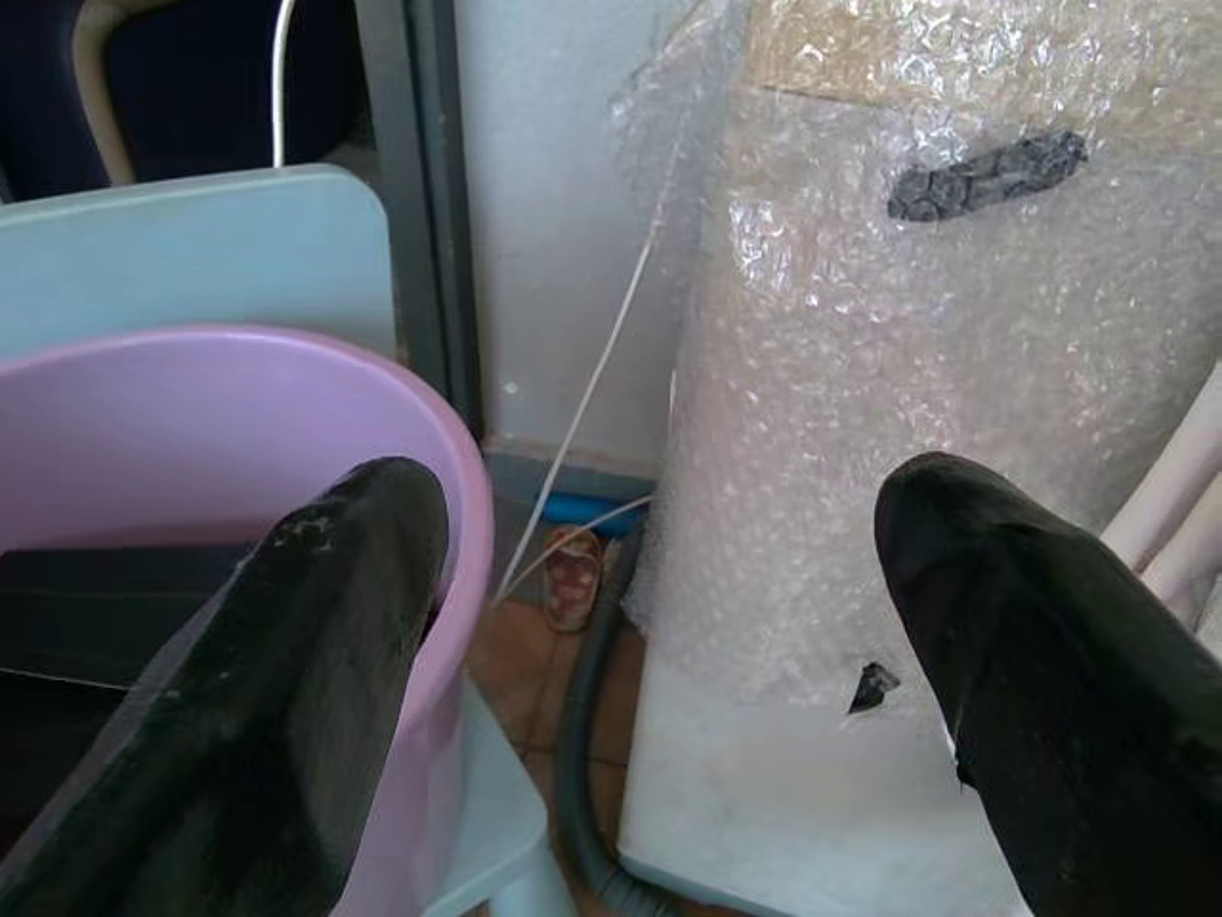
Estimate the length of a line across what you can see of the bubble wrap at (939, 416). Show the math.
Real size ~ 18.1 cm
Edge pixels: (678, 377), (1158, 450)
Size in pixels = sqrt((1158 - 678)**2 + (450 - 377)**2) = 486 px
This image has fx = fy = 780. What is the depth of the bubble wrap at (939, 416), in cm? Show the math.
Depth = focal length * real size / size in pixels = 780 * 18.1 / 486 = 29.0 cm
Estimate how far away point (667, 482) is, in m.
0.384
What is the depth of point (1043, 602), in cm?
6.7
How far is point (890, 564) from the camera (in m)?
0.099
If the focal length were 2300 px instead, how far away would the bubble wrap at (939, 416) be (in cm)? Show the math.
Depth = focal length * real size / size in pixels = 2300 * 18.1 / 486 = 85.7 cm
